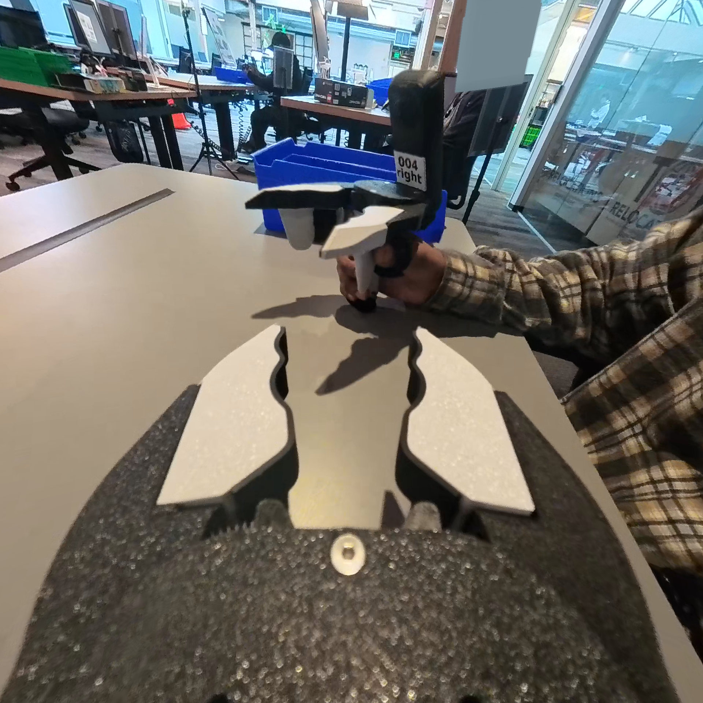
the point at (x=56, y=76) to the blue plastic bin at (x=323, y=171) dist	220.6 centimeters
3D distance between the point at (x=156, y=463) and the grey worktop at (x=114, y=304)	31.0 centimeters
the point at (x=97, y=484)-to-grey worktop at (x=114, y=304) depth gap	12.3 centimeters
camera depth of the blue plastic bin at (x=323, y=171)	40.8 centimeters
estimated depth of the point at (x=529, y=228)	331.5 centimeters
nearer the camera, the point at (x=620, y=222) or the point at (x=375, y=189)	the point at (x=375, y=189)
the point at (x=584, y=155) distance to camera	305.9 centimeters
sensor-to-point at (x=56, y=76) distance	152.8 centimeters
